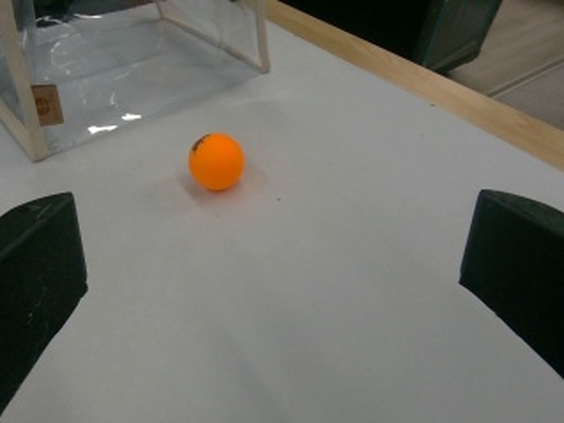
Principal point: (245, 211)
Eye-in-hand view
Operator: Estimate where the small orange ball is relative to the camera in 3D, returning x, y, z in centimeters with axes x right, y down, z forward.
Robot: (-1.9, -3.9, 26.3)
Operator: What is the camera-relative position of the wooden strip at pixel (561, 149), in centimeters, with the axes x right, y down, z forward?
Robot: (29.0, -5.7, 34.9)
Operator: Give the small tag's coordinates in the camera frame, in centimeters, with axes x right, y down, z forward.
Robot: (-15.0, -8.8, 28.3)
